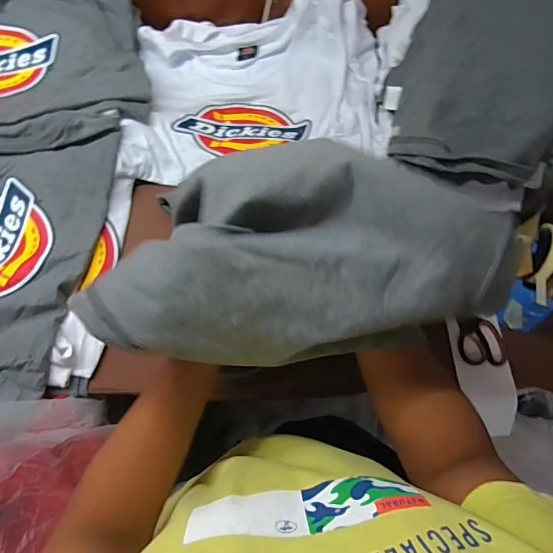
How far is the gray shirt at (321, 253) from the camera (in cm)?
32.4
